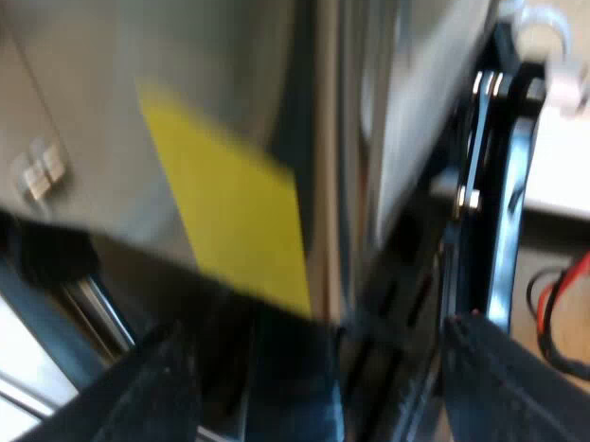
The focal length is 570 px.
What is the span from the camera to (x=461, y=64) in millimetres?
128

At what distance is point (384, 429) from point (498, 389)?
18.1cm

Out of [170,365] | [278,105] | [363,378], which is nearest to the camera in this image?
[278,105]

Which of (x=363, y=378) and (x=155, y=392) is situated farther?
(x=363, y=378)

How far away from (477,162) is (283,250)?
0.11 m

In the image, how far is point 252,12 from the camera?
7.0cm

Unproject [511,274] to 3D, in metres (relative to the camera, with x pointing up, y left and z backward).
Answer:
(-0.016, -0.067, -0.177)

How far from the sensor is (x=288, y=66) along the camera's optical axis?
0.07m

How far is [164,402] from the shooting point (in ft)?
0.33

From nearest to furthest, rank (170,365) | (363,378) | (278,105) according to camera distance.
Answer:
(278,105) < (170,365) < (363,378)

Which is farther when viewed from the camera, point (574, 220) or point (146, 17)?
point (574, 220)

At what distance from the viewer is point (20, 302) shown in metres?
0.19

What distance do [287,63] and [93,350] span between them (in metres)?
0.19

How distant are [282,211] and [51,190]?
0.06 metres

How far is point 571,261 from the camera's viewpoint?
0.38 meters

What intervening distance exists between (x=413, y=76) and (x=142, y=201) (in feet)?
0.18

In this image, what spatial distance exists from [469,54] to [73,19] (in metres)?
0.09

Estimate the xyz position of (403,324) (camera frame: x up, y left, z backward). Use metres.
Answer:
(-0.053, -0.056, -0.295)

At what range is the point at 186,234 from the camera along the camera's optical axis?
11.1 centimetres

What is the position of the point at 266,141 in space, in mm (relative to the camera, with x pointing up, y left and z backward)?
(12, 4, -83)

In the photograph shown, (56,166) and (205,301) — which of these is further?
(205,301)

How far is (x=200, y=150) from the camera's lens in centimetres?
9.2

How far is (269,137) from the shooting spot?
0.271 ft
